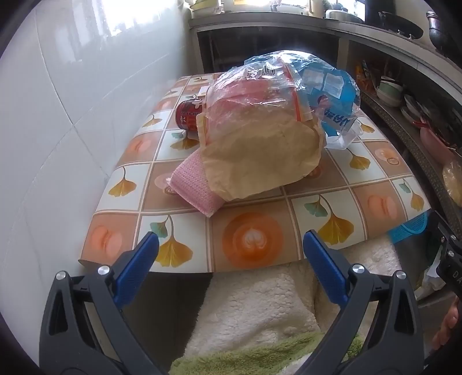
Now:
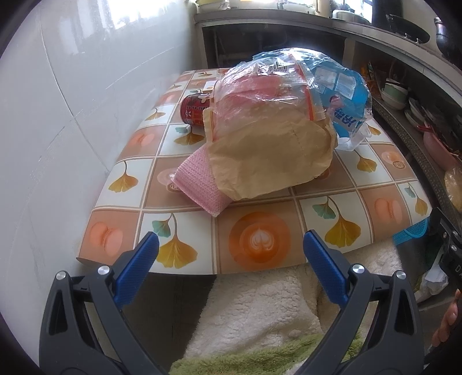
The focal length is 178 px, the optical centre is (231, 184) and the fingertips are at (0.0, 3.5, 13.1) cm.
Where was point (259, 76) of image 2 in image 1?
[248, 81]
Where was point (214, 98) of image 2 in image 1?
[206, 104]
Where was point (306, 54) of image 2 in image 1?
[295, 56]
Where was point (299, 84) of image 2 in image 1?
[286, 86]
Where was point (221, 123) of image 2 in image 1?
[213, 127]
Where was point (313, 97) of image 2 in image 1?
[300, 98]
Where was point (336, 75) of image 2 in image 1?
[323, 75]
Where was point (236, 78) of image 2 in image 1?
[226, 83]
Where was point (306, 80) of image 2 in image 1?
[293, 82]
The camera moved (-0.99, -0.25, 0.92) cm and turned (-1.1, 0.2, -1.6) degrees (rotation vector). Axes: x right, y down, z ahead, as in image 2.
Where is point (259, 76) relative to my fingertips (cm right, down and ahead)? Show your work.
In image 1: (248, 81)
Lens distortion: too large to triangulate
Estimated depth ≈ 19.7 cm
Right of the camera ≈ 3.6 cm
Down from the camera ≈ -14.0 cm
From the fingertips = (right, down, depth) − fingertips = (3.6, -14.0, 19.7) − (0.0, 3.5, 13.1) = (3.6, -17.5, 6.6) cm
Between the fingers? no
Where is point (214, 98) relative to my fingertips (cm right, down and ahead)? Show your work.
In image 1: (206, 104)
Lens distortion: small
Corrected for the turn = (206, 104) rotated by (1.1, -0.2, 1.6) degrees = (207, 99)
Disparity in x = 207 − 214 = -7 px, too small to triangulate
Estimated depth ≈ 24.0 cm
Right of the camera ≈ -2.5 cm
Down from the camera ≈ -12.7 cm
From the fingertips = (right, down, depth) − fingertips = (-2.5, -12.7, 24.0) − (0.0, 3.5, 13.1) = (-2.5, -16.2, 10.9) cm
Between the fingers? no
